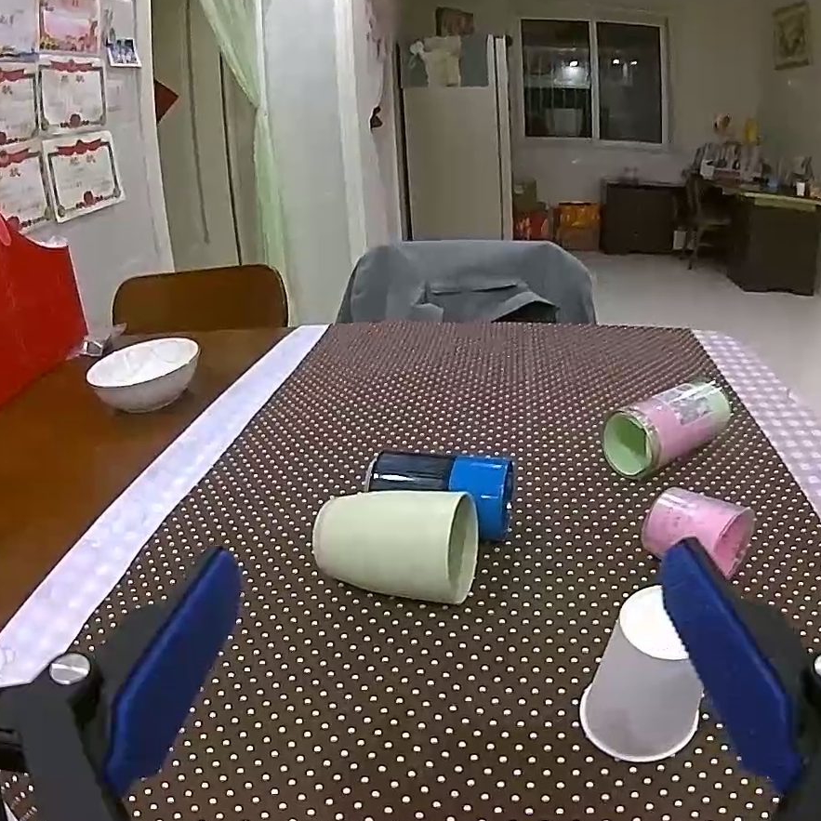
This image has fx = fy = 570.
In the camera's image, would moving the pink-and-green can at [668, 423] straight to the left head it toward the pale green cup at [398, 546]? Yes
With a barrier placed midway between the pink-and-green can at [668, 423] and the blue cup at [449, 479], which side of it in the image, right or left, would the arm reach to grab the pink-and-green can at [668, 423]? Right
